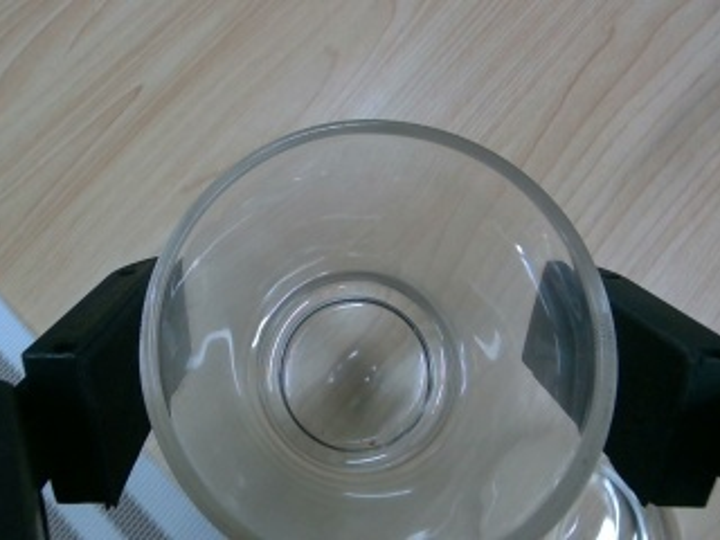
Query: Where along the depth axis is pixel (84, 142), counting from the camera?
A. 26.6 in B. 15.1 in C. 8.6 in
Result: C
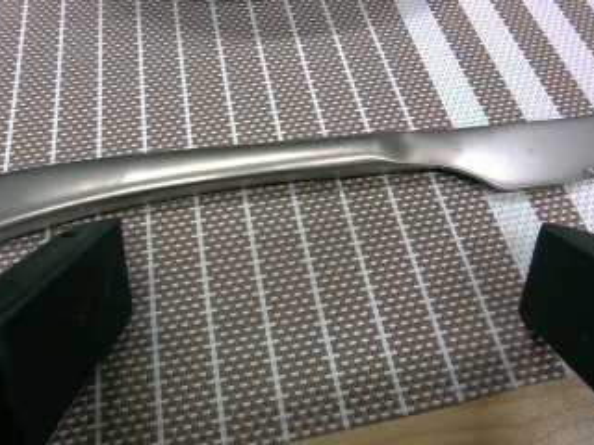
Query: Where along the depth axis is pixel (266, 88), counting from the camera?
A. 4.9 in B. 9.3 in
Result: A
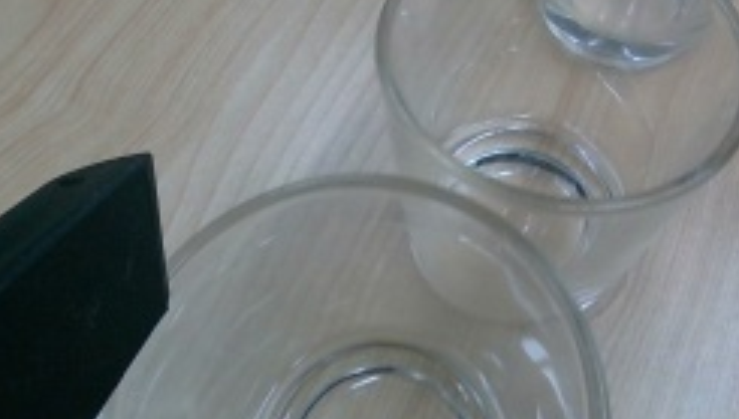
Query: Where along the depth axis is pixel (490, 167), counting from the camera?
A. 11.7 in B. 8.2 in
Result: B
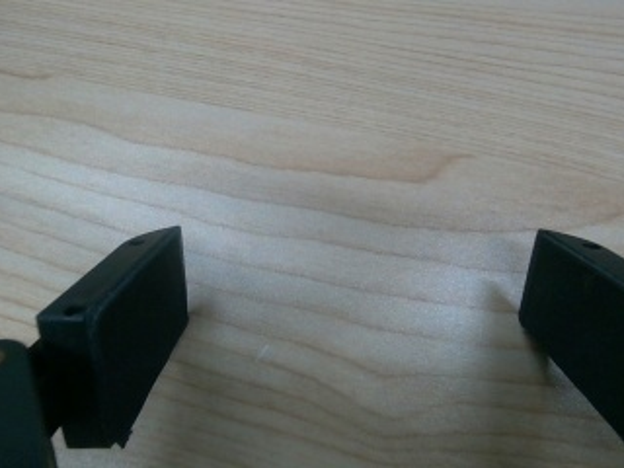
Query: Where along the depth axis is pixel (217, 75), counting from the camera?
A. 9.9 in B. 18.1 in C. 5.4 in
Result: C
